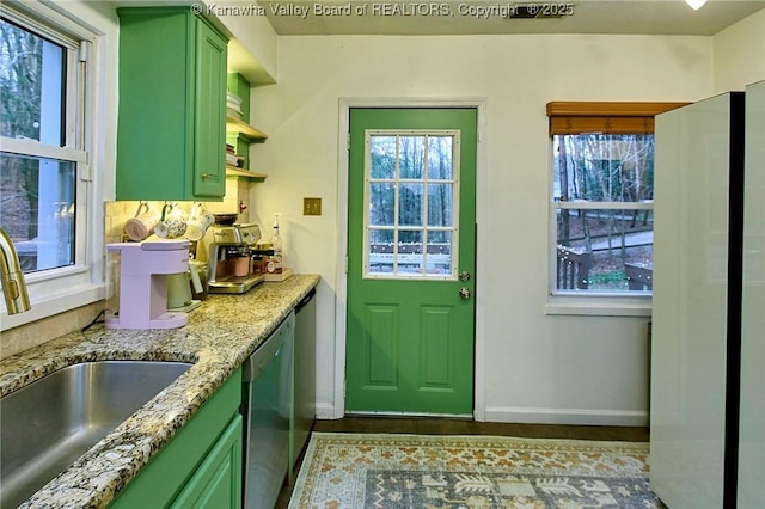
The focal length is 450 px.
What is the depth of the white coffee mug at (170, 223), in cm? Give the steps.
Endpoints: (170, 203), (170, 239)
True size ≈ 15.2 cm
Size in pixels = 239 − 203 = 36 px
Depth = focal length × true size ÷ size in pixels = 450 × 15.2 ÷ 36 = 190.0 cm
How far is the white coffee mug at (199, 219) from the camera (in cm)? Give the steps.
Endpoints: (198, 202), (198, 240)
True size ≈ 17.6 cm
Size in pixels = 240 − 202 = 38 px
Depth = focal length × true size ÷ size in pixels = 450 × 17.6 ÷ 38 = 208.4 cm
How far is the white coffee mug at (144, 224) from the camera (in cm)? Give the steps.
Endpoints: (153, 207), (129, 240)
True size ≈ 16.2 cm
Size in pixels = √((153 − 129)² + (240 − 207)²) = 41 px
Depth = focal length × true size ÷ size in pixels = 450 × 16.2 ÷ 41 = 177.8 cm
